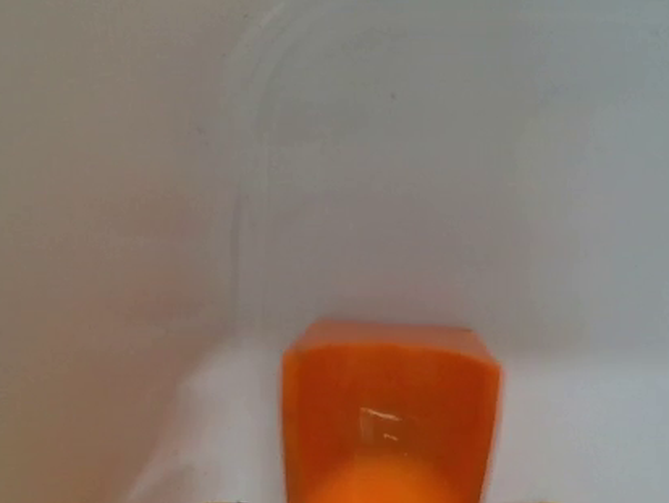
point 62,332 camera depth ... 12.7 centimeters
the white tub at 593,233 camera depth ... 12.0 centimeters
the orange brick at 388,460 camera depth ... 9.7 centimeters
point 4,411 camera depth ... 12.9 centimeters
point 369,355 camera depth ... 9.5 centimeters
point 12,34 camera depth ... 12.8 centimeters
